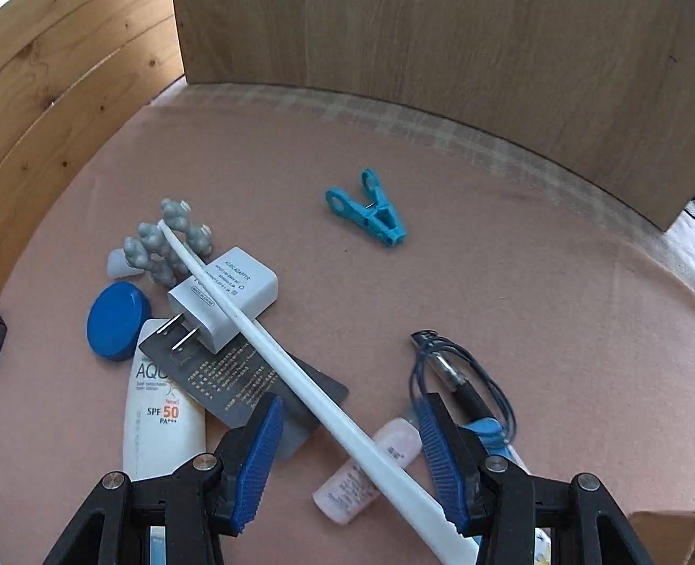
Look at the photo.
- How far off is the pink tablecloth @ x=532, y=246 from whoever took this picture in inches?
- About 7.3 in
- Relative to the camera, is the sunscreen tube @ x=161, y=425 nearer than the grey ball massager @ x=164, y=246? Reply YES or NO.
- YES
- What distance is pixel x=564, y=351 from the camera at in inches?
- About 6.1 in
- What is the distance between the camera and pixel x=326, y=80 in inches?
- About 10.4 in
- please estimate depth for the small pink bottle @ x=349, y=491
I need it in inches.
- About 4.5 in
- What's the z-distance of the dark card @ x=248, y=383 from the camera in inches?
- About 5.6 in
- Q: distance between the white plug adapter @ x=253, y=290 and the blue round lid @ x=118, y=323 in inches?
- About 3.7 in
